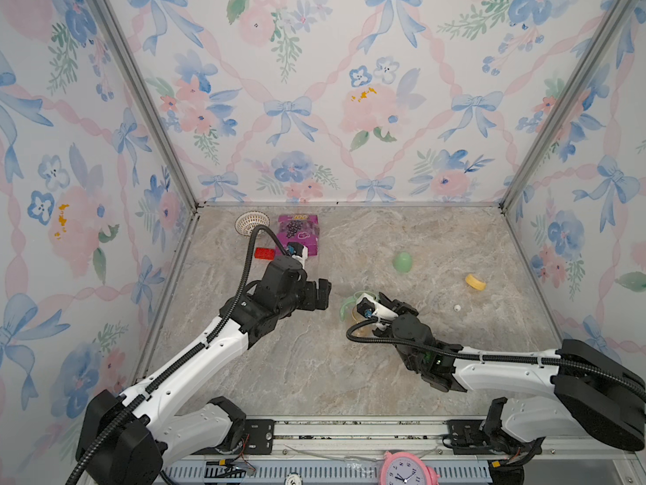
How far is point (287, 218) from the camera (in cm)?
110.6
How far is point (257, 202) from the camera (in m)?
1.264
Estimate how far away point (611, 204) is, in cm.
80.3
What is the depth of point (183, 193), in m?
1.191
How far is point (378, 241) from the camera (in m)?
1.135
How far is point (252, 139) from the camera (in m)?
1.069
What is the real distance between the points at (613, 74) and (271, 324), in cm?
99.4
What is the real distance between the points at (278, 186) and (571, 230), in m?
0.943
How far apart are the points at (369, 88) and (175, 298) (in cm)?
85.1
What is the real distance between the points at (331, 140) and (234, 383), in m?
0.773
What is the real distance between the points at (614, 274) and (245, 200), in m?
1.144
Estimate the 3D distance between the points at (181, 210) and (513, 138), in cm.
117.4
